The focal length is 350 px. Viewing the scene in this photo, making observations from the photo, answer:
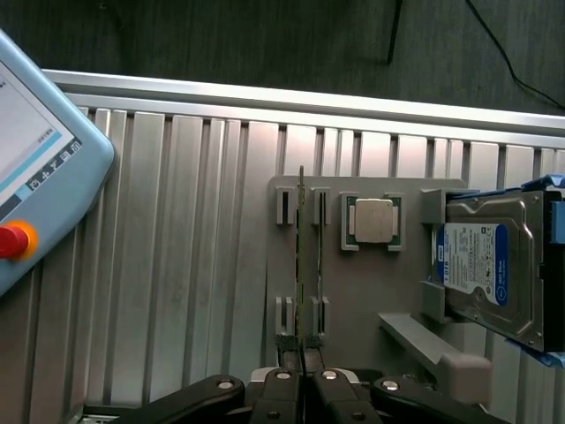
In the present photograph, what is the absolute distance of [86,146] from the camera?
1.063 feet

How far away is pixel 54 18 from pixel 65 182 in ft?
4.103

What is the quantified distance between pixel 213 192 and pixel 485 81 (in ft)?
4.320

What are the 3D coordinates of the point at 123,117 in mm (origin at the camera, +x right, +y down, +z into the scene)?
(-165, -102, 359)

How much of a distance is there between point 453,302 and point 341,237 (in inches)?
4.67

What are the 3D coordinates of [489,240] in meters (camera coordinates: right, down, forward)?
(0.158, 0.019, 0.263)

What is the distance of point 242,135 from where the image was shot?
1.206ft

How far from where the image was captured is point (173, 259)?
35.8 cm

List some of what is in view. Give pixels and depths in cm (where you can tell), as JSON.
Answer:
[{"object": "blue-labelled hard drive", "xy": [490, 264], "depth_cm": 26.1}, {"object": "square silver processor", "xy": [370, 220], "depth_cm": 34.5}, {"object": "teach pendant", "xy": [35, 150], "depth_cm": 32.4}, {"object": "ram", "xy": [301, 264]}]

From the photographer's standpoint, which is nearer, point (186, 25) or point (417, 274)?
point (417, 274)

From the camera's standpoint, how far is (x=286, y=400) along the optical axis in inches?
3.64

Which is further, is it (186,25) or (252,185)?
(186,25)

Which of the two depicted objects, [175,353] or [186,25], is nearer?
[175,353]

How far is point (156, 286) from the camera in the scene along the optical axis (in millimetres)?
357

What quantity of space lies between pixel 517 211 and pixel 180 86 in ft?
1.065

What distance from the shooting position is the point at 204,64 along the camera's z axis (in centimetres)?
121.6

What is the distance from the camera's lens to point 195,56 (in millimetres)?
1217

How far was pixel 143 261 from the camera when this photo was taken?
35.7cm
